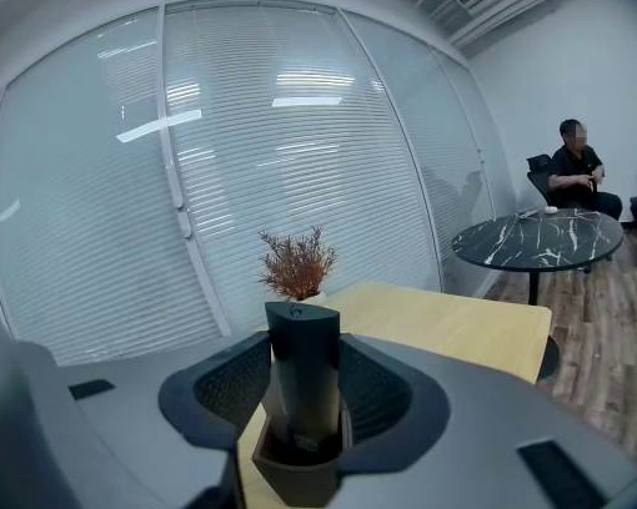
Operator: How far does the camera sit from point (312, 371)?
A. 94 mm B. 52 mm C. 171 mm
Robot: A
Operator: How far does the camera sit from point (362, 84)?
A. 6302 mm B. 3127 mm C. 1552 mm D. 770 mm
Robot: D
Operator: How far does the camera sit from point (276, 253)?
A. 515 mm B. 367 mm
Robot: A
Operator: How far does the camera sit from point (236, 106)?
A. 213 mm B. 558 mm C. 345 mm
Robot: B
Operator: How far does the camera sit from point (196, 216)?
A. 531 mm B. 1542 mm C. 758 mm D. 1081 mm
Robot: A
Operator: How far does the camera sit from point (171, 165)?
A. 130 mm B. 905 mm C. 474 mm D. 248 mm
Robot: C
